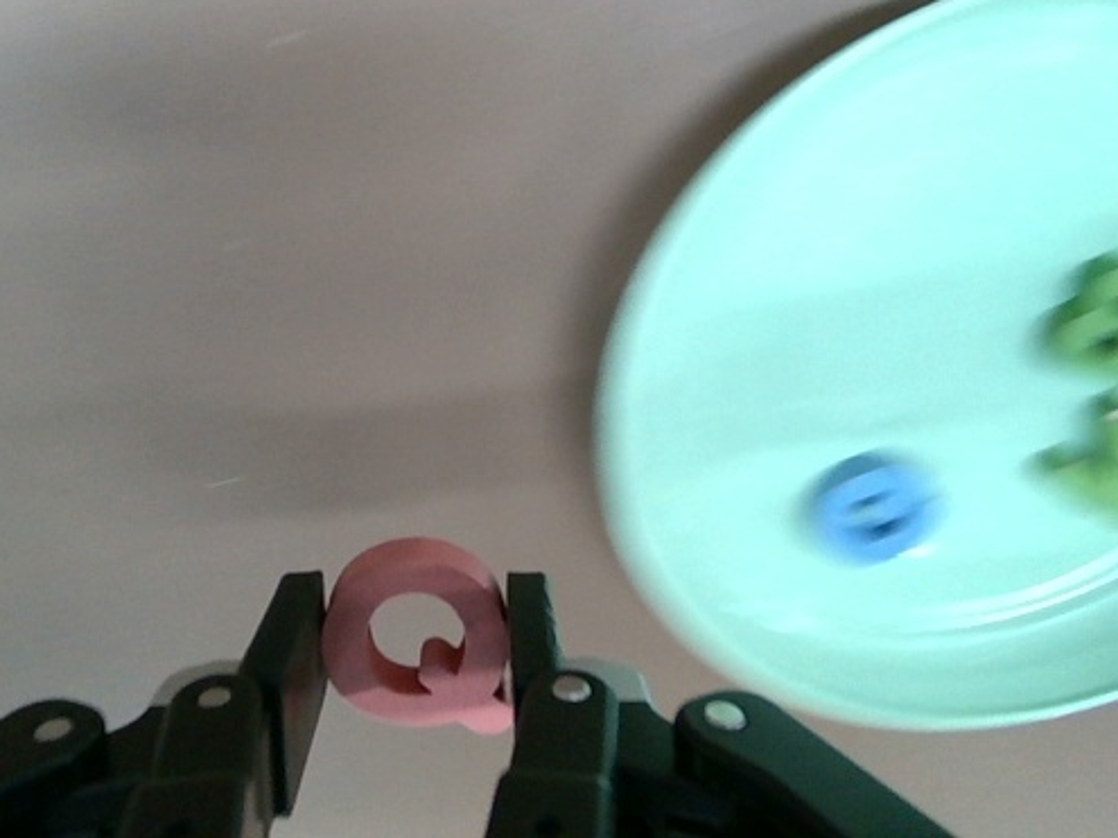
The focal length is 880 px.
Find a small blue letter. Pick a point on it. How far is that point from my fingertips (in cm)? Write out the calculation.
Where the fingertips would meet: pixel (412, 617), depth ≈ 16.4 cm
Small blue letter: pixel (870, 507), depth ≈ 23.4 cm
Ahead = object depth - fingertip depth = 23.4 - 16.4 = 7.0 cm
Right of the fingertips ≈ 11.9 cm
Down from the fingertips ≈ -0.4 cm
Straight-line distance = √(ahead² + right² + down²) = √(7.0² + 11.9² + (-0.4)²) = 13.8 cm
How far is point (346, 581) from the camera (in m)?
0.153
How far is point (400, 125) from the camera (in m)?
0.209
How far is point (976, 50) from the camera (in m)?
0.195
